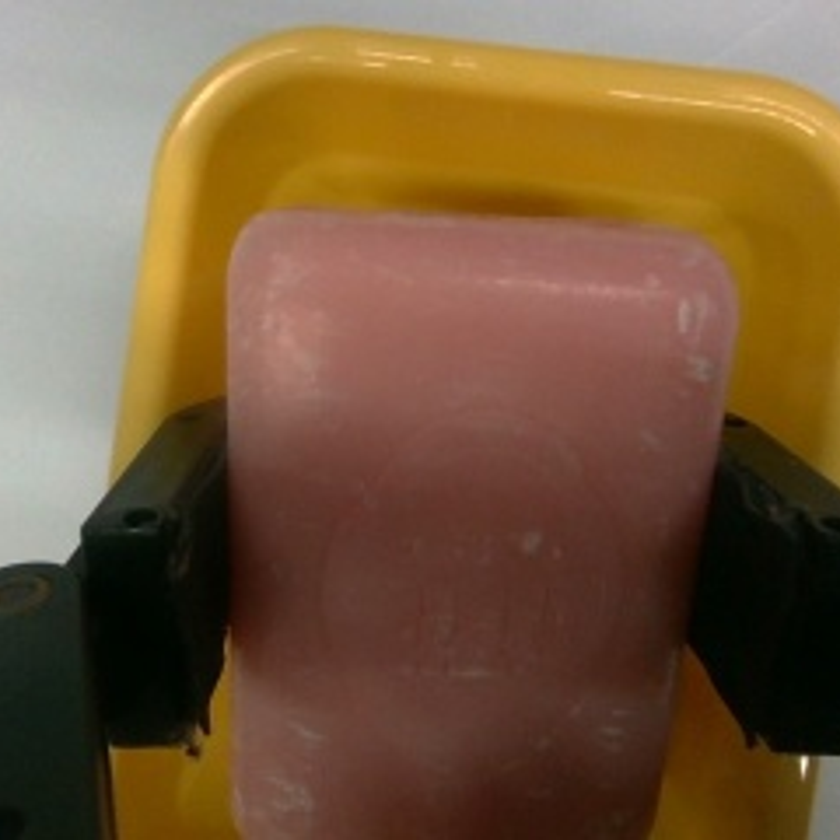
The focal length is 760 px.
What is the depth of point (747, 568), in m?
0.070
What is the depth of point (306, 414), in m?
0.066
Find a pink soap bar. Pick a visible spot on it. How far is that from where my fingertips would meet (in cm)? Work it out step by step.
Where the fingertips would meet: at (433, 463), depth: about 11.2 cm
Pink soap bar: at (481, 358), depth: about 6.5 cm
Ahead = object depth - fingertip depth = 6.5 - 11.2 = -4.7 cm
Right of the fingertips: about 0.0 cm
Down from the fingertips: about -1.2 cm
Distance = sqrt(ahead^2 + right^2 + down^2) = sqrt((-4.7)^2 + 0.0^2 + (-1.2)^2) = 4.9 cm
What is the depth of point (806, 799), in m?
0.081
